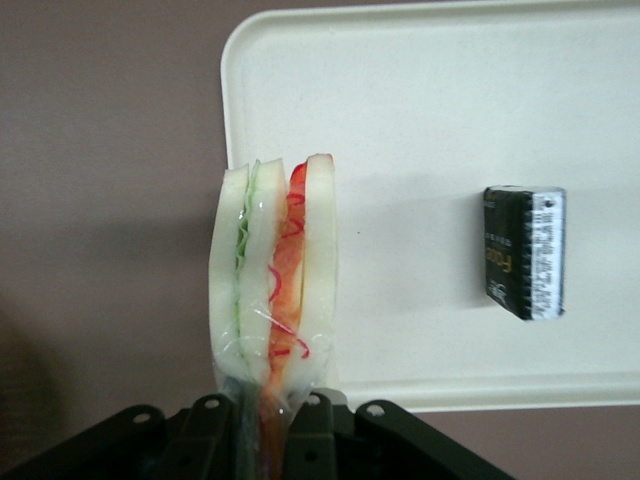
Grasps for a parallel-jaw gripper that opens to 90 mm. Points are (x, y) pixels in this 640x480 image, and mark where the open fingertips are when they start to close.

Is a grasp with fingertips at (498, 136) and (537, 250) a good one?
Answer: No

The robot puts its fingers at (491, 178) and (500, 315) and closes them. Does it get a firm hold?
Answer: Yes

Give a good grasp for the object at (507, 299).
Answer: [[496, 312], [541, 178]]

